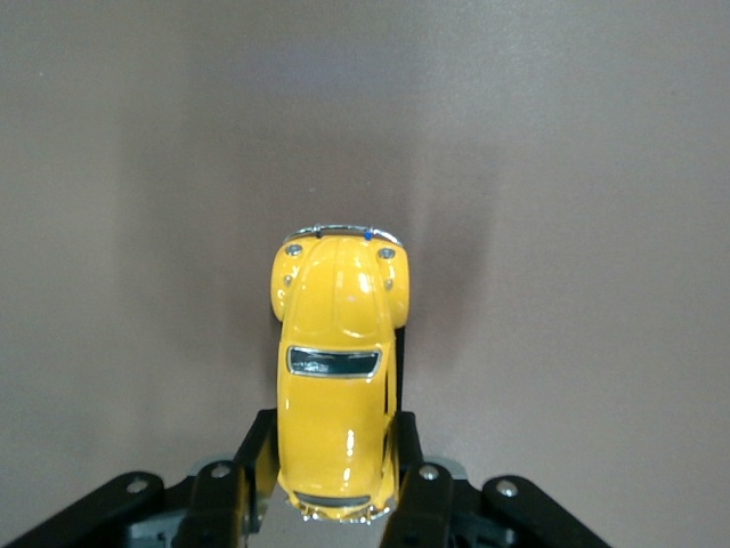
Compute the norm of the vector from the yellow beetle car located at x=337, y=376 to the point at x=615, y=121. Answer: Approx. 5.3 inches.
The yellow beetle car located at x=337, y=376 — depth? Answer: Approx. 5.2 inches.
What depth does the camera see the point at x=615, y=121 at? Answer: Approx. 6.3 inches.
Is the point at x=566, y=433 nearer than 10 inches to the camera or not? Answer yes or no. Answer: Yes.
